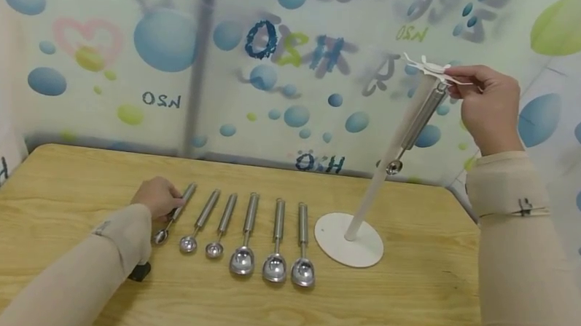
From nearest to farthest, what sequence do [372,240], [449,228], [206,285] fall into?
[206,285] < [372,240] < [449,228]

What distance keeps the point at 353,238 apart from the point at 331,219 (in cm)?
5.9

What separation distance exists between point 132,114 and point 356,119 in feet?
1.616

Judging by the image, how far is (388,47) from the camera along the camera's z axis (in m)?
0.696

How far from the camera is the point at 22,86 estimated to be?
2.030 feet

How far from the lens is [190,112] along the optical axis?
2.366ft

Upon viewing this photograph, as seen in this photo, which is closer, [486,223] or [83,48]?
[486,223]

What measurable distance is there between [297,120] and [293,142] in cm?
6.8

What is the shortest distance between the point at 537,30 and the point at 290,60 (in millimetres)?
479

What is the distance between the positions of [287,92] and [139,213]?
40.3 centimetres

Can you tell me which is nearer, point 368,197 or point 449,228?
point 368,197

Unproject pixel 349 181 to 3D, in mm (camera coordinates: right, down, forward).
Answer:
(145, 50, 875)

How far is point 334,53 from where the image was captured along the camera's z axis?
0.686 meters

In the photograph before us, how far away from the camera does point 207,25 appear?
59.4cm

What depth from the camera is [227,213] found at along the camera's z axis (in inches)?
26.68

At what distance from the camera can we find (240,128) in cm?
77.7

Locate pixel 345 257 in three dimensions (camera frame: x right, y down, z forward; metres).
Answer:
(0.099, 0.191, 0.670)

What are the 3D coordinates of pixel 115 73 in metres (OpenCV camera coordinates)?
(-0.344, -0.194, 0.645)

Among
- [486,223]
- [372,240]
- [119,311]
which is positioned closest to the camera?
[486,223]

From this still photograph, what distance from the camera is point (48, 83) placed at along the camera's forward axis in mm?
633

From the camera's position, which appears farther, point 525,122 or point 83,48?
point 525,122

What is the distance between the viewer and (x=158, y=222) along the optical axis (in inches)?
24.44

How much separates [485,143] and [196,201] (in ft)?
1.641
